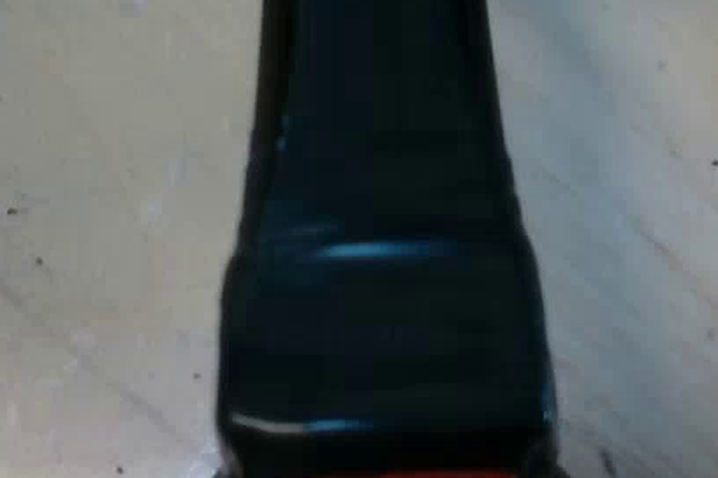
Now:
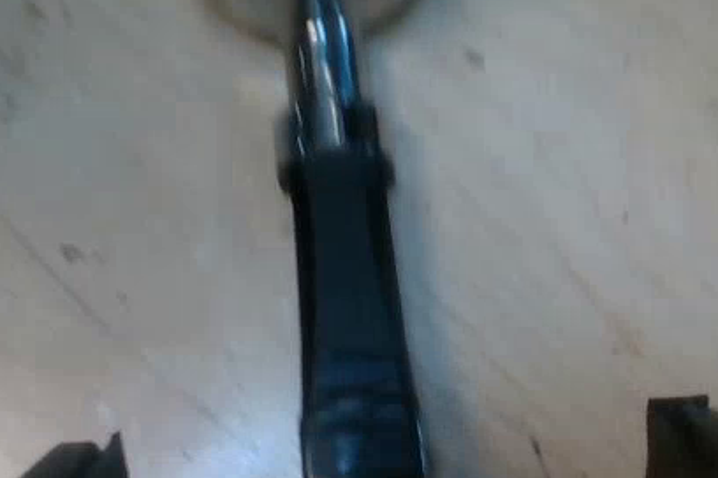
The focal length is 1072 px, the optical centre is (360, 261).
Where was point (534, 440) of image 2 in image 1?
[602, 450]
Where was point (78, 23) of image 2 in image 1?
out of view
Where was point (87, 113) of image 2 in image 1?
[7, 32]
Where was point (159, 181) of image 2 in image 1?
[97, 116]
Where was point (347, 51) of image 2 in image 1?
out of view
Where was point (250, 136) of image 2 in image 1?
[218, 60]
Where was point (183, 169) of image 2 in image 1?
[129, 101]
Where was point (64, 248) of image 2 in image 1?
out of view
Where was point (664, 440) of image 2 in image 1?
on the gripper
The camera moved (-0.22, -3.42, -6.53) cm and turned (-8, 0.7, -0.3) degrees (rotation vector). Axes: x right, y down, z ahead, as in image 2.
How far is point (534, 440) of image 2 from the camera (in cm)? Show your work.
In image 1: (602, 450)
Lens distortion: small
Corrected for the turn = (602, 450) rotated by (8, -0.7, 0.3) degrees = (584, 299)
Disparity in y = 299 − 440 = -141 px
Pixels from centre = 299 − 261 = 38 px
Depth = (focal length × move down − pixels from centre × move ahead) ÷ disparity = (1072 × (-3.42) − 38 × (-6.53)) ÷ (-141) = (-3666.24 − (-248.14)) ÷ (-141) = -3418.1 ÷ (-141) = 24.2 cm
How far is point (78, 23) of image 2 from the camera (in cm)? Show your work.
In image 1: out of view, so can't triangulate
Depth ≈ 25.7 cm
